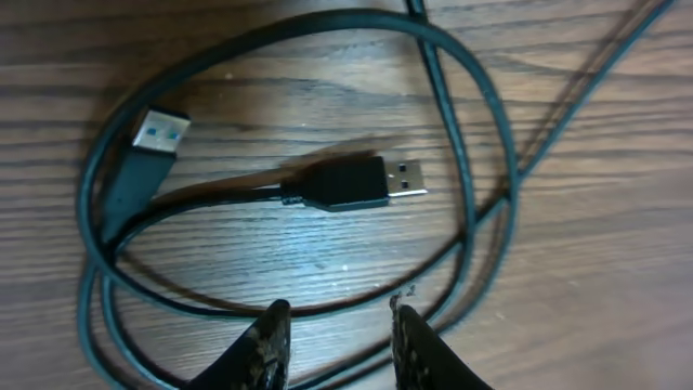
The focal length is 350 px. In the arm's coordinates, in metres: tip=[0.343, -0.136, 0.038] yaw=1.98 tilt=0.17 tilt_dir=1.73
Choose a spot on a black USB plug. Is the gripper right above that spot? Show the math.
Black USB plug: pixel (348, 184)
Spot straight below the gripper: (325, 224)
Offset right in the image ≈ 0.007 m
Offset up in the image ≈ 0.022 m
Image right, in the arm's axes = (cos(yaw), sin(yaw)) = (cos(1.98), sin(1.98)) = (-0.398, 0.917)
Image up, in the arm's axes = (-sin(yaw), cos(yaw)) = (-0.917, -0.398)
Move = offset right * image right + offset up * image up = 0.007 * (-0.398, 0.917) + 0.022 * (-0.917, -0.398) = (-0.023, -0.002) m
Goal = tip + move = (0.343, -0.136) + (-0.023, -0.002) = (0.320, -0.138) m
Distance to move = sqrt((-0.023)^2 + (-0.002)^2) = 0.023 m
Lined up (within 0.02 m)? 0.023 >= 0.02, so no
